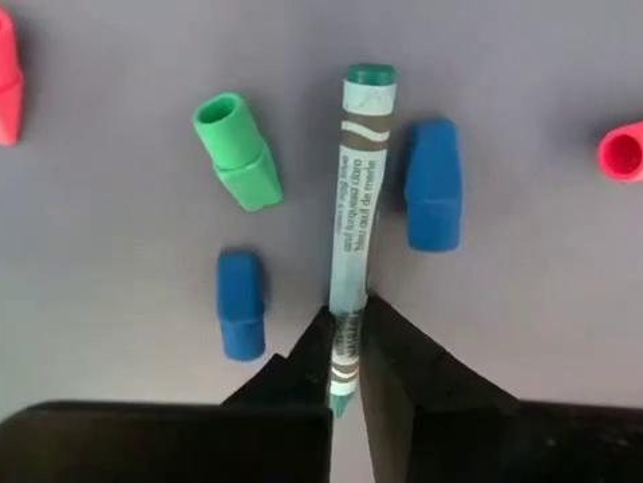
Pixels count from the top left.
> What's the z-distance of pixel (63, 145) from the camera in inches?
approximately 3.0 inches
> What's the z-distance of pixel (287, 286) from the camera in inches?
approximately 3.8 inches
> What's the z-distance of pixel (448, 90) from the camera in inches?
approximately 3.0 inches
> What's the z-distance of pixel (103, 356) from the camera in inches?
approximately 4.1 inches
